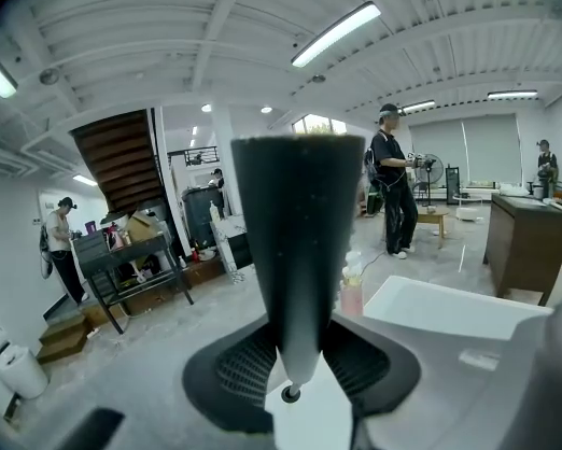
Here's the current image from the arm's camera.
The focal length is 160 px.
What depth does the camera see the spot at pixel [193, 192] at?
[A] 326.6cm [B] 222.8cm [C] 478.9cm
B

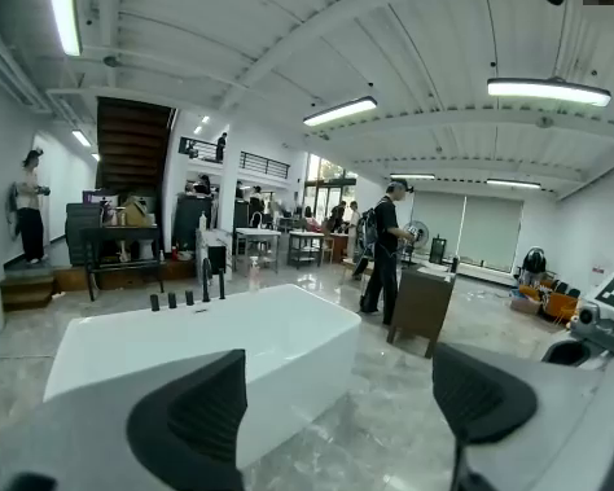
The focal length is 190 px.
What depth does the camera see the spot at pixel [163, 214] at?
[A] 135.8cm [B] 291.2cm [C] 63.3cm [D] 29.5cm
B

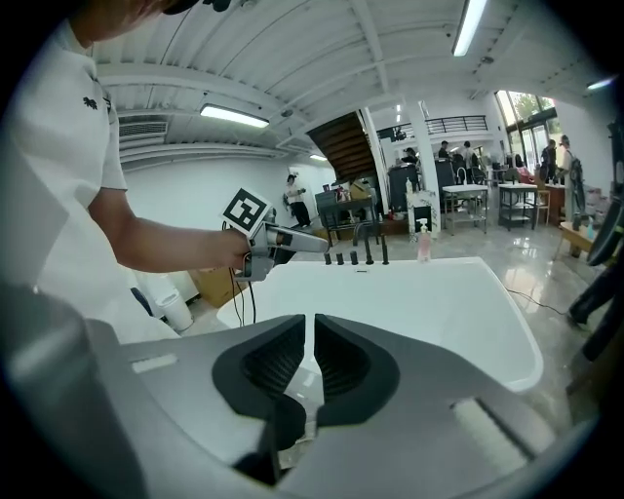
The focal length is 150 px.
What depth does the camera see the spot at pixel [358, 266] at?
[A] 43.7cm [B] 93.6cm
B

